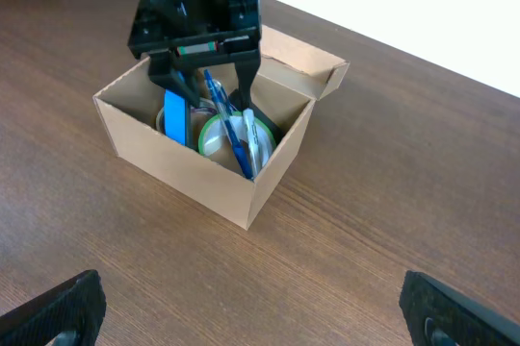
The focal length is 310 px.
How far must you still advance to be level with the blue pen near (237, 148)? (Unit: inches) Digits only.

10.0

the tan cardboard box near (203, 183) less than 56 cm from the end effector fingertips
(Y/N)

Y

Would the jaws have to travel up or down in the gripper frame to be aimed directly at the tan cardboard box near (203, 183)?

down

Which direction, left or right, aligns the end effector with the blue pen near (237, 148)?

left

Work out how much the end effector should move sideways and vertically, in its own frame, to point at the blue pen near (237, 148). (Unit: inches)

0.8 left; 1.9 down

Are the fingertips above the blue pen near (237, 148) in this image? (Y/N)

N

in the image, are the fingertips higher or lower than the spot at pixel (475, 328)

higher

